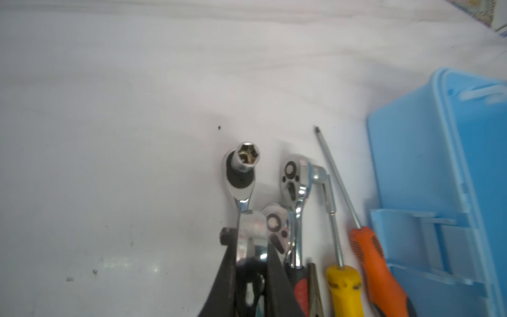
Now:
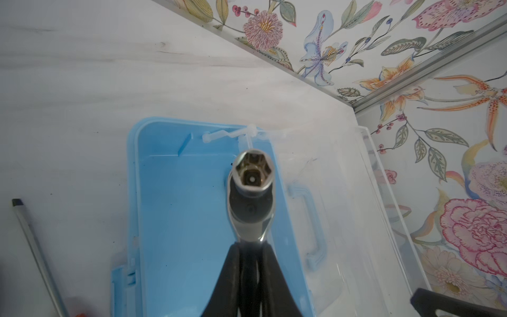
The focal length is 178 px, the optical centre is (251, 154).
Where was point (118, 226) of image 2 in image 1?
[372, 165]
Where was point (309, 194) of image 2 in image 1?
out of view
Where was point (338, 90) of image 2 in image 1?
out of view
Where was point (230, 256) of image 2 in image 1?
on the gripper
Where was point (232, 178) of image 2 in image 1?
moved
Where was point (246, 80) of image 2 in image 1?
[450, 38]
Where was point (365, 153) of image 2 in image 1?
out of view
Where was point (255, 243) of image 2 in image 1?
moved
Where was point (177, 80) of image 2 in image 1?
[395, 36]
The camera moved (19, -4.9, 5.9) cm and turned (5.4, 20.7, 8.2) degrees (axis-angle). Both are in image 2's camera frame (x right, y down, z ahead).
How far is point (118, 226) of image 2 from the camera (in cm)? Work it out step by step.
In image 1: (372, 165)
Lens distortion: small
With the camera's turn undone = (372, 165) rotated by (-5.4, -20.7, -8.2) degrees = (296, 168)
Parallax in x = 296 − 118 = 178 px
Pixels from centre = 296 − 251 = 45 px
Depth = (focal length × move right − pixels from centre × move ahead) ÷ parallax = (178 × 19 − 45 × 5.9) ÷ 178 = (3382 − 265.5) ÷ 178 = 3116.5 ÷ 178 = 17.5 cm
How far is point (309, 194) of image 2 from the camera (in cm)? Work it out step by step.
In image 1: out of view, so can't triangulate
Depth ≈ 34.8 cm
